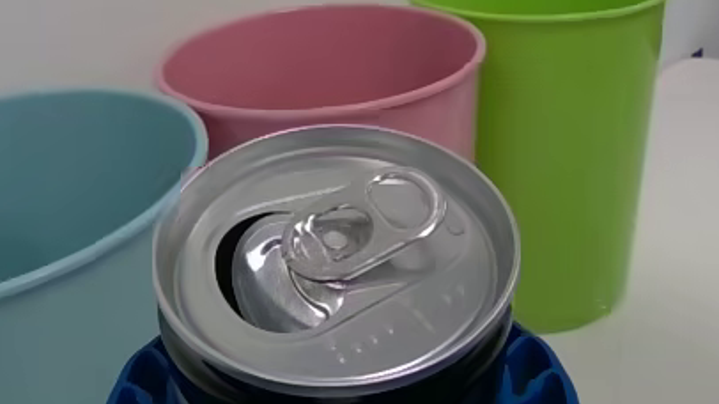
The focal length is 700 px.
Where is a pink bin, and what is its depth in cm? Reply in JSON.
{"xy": [420, 96], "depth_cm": 29.0}
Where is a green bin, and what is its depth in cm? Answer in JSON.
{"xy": [567, 80], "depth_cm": 38.8}
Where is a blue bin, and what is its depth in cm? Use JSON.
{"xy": [23, 335], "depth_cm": 19.6}
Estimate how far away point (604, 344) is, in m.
0.452
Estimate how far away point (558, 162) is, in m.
0.411
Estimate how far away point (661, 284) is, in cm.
50.1
